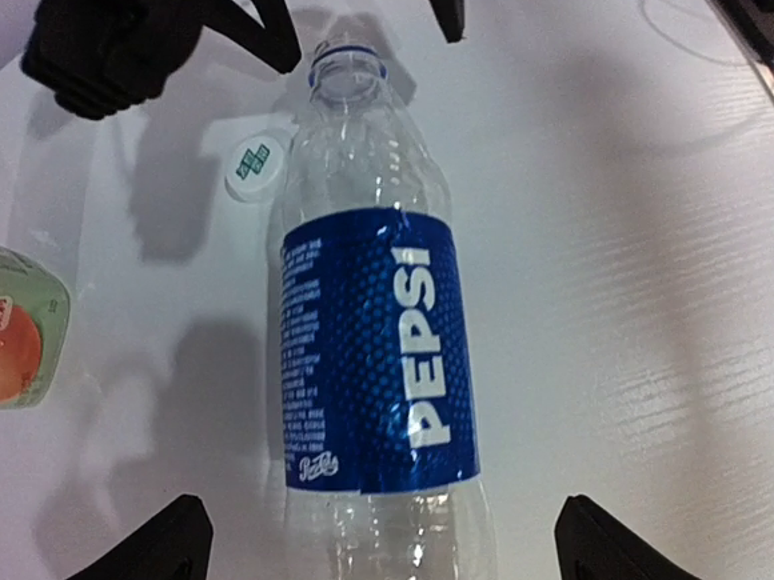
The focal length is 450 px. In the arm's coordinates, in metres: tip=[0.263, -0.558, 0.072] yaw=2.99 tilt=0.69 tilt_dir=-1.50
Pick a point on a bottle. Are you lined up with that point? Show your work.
Bottle: at (379, 490)
Spot straight below the gripper: (416, 477)
Error right in the image ≈ -0.003 m
Error up in the image ≈ 0.007 m (measured in the arm's xy plane; from this camera angle, the point appears below the landing spot)
Image right, in the arm's axes = (cos(yaw), sin(yaw)) = (cos(2.99), sin(2.99)) = (-0.989, 0.151)
Image up, in the arm's axes = (-sin(yaw), cos(yaw)) = (-0.151, -0.989)
Move = error right × image right + error up × image up = -0.003 × (-0.989, 0.151) + 0.007 × (-0.151, -0.989) = (0.002, -0.007) m
Target = tip + move = (0.263, -0.558) + (0.002, -0.007) = (0.265, -0.565) m
Distance to move = √(0.002² + (-0.007)²) = 0.007 m
Lined up (within 0.02 m)? 0.007 < 0.02, so yes
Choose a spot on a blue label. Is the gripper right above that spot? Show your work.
Blue label: at (374, 339)
Spot straight below the gripper: (416, 477)
Error right in the image ≈ -0.005 m
Error up in the image ≈ 0.046 m
Image right, in the arm's axes = (cos(yaw), sin(yaw)) = (cos(2.99), sin(2.99)) = (-0.989, 0.151)
Image up, in the arm's axes = (-sin(yaw), cos(yaw)) = (-0.151, -0.989)
Move = error right × image right + error up × image up = -0.005 × (-0.989, 0.151) + 0.046 × (-0.151, -0.989) = (-0.002, -0.046) m
Target = tip + move = (0.263, -0.558) + (-0.002, -0.046) = (0.261, -0.604) m
Distance to move = √((-0.002)² + (-0.046)²) = 0.046 m
Lined up (within 0.02 m)? 0.046 ≥ 0.02, so no
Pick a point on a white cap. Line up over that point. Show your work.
White cap: at (255, 166)
Spot straight below the gripper: (416, 477)
Error right in the image ≈ -0.071 m
Error up in the image ≈ 0.133 m
Image right, in the arm's axes = (cos(yaw), sin(yaw)) = (cos(2.99), sin(2.99)) = (-0.989, 0.151)
Image up, in the arm's axes = (-sin(yaw), cos(yaw)) = (-0.151, -0.989)
Move = error right × image right + error up × image up = -0.071 × (-0.989, 0.151) + 0.133 × (-0.151, -0.989) = (0.050, -0.142) m
Target = tip + move = (0.263, -0.558) + (0.050, -0.142) = (0.313, -0.700) m
Distance to move = √(0.050² + (-0.142)²) = 0.151 m
Lined up before moving (within 0.02 m)? 0.151 ≥ 0.02, so no
